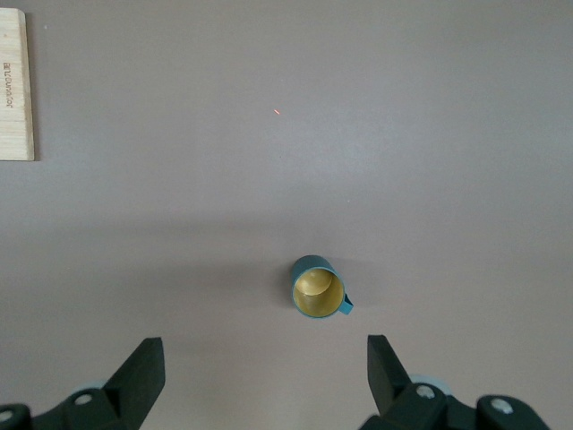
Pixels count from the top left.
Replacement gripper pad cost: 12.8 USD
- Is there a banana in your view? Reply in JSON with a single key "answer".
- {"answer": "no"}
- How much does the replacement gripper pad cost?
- 12.8 USD
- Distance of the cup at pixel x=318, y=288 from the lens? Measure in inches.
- roughly 24.1 inches
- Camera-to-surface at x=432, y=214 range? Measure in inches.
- roughly 24.1 inches
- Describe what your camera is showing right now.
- A blue mug with a yellow inside sits on a plain grey surface, with two black gripper fingers at the bottom and part of a pale wooden board at the upper left.
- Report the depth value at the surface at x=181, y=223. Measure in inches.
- roughly 23.9 inches
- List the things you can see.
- mug, wooden board, gripper fingers, grey surface
